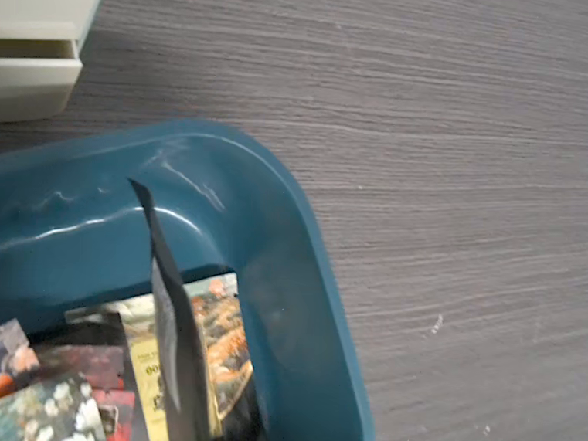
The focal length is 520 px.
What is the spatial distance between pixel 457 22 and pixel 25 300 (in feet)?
1.03

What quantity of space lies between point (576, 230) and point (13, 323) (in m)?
0.39

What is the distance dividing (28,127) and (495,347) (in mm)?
300

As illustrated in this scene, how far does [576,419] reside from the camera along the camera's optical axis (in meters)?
0.39

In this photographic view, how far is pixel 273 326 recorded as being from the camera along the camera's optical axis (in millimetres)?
231

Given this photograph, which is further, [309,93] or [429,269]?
[429,269]

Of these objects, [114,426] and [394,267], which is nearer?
[114,426]

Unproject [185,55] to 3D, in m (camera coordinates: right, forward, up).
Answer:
(-0.055, 0.259, 0.074)

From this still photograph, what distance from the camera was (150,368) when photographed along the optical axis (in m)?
0.21

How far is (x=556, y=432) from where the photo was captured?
14.69 inches

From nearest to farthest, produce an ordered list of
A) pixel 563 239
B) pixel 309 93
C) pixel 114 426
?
pixel 114 426 → pixel 309 93 → pixel 563 239

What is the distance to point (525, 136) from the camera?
0.40 metres

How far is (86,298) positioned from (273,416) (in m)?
0.10

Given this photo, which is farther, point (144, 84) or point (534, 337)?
point (534, 337)

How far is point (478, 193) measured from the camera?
14.38 inches

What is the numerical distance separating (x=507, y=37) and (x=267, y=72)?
7.99 inches

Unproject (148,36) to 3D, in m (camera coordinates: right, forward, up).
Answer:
(-0.070, 0.249, 0.080)

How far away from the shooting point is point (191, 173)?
20.2 cm

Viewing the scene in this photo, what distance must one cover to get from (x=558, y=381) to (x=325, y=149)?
0.23m

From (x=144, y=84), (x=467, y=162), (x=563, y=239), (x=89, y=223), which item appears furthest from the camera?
(x=563, y=239)

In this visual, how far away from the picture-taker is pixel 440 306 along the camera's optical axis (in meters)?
0.33

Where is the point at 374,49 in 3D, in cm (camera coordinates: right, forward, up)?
(4.3, 33.2, 9.1)

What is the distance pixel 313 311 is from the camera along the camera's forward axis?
0.21 meters
